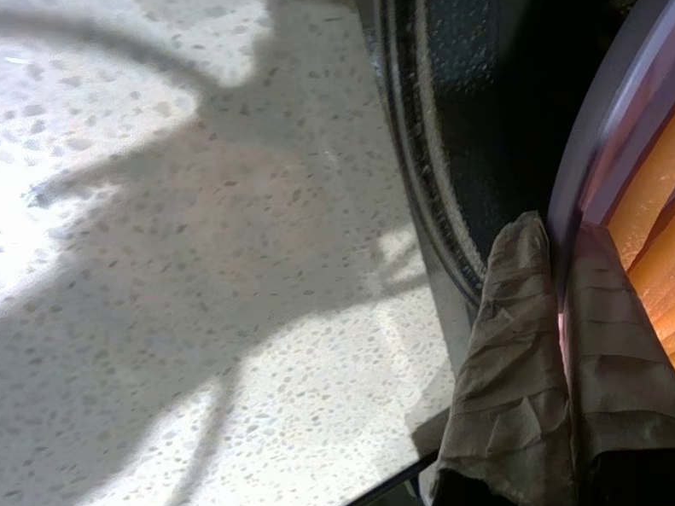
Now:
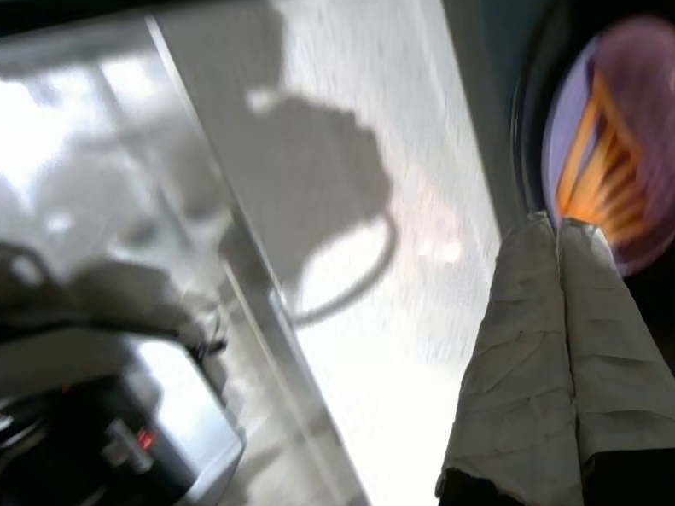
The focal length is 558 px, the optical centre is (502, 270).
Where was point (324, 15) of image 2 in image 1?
out of view
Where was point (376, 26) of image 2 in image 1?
out of view
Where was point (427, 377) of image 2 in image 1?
[212, 462]
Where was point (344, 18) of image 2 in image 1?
out of view
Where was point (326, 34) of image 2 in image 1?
out of view
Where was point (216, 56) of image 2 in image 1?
out of view
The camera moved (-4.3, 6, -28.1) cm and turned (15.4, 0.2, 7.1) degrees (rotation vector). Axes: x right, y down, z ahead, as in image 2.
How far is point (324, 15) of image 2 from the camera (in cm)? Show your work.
In image 1: out of view, so can't triangulate
Depth by eye: about 34.5 cm
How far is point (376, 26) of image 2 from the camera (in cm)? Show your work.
In image 1: out of view, so can't triangulate
Depth by eye: about 36.6 cm
